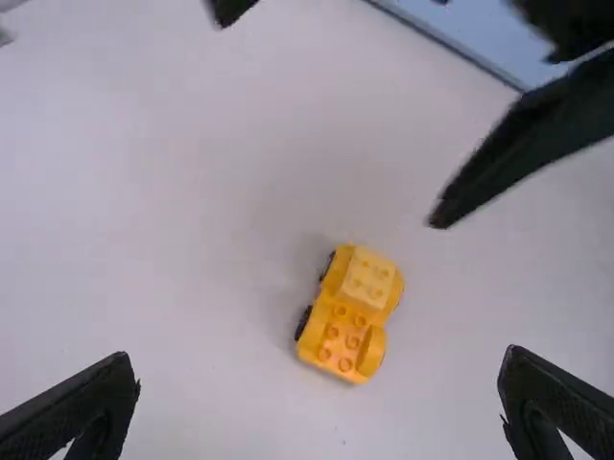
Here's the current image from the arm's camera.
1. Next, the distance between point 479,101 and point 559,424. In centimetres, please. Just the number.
45.4
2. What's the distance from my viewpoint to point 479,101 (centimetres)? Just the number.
45.2
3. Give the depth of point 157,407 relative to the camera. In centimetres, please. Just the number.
23.2
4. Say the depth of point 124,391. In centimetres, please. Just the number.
9.0
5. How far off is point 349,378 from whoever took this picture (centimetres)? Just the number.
24.9
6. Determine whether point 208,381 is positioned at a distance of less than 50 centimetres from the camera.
Yes.
